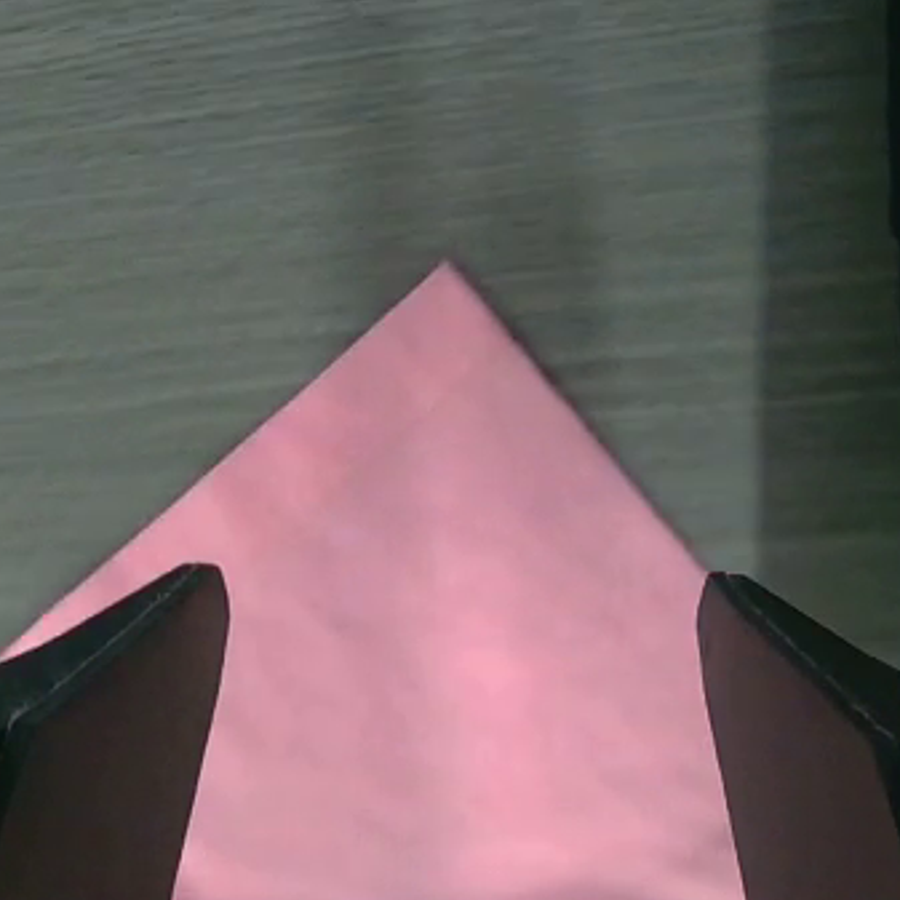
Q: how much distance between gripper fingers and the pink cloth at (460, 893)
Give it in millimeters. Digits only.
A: 146
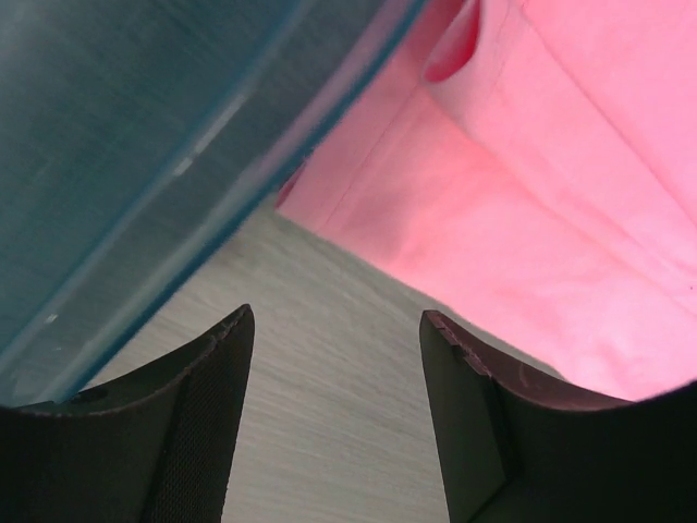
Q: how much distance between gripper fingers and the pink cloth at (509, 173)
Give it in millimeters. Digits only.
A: 87
